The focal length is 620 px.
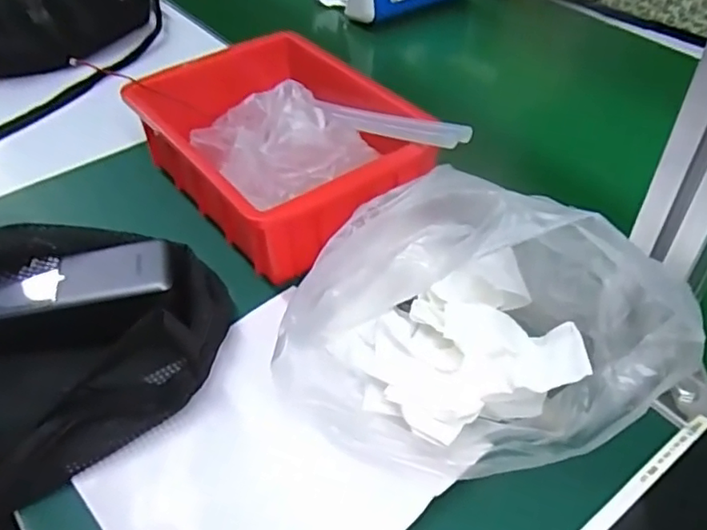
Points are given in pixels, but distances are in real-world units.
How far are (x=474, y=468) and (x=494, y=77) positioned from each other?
2.659 feet

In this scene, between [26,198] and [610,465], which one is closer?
[610,465]

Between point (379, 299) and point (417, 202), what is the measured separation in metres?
0.068

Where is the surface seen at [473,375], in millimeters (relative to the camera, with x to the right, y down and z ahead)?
(71, 67, 357)

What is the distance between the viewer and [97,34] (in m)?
0.746

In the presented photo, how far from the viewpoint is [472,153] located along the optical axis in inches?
42.15

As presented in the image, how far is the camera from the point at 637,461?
0.349 meters

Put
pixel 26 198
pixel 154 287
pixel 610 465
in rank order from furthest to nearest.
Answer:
pixel 26 198 > pixel 154 287 > pixel 610 465

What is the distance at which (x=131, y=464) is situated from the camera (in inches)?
14.26

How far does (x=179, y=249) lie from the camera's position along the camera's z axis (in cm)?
43.6

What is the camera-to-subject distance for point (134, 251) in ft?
1.406

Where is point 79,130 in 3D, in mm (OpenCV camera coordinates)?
(-294, -139, 693)

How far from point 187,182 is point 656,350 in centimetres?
38.8

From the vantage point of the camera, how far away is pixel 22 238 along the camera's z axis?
17.28 inches

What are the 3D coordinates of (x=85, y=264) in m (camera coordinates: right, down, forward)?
(-0.180, 0.003, 0.421)

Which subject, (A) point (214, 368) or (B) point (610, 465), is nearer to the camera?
(B) point (610, 465)

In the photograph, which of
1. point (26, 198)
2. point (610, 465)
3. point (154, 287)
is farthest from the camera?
point (26, 198)

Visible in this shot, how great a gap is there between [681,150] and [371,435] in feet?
0.707

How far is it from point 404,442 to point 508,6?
2.637ft

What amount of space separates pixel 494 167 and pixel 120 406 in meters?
0.839

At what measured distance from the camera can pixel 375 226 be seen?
16.14 inches

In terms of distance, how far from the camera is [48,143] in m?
0.670
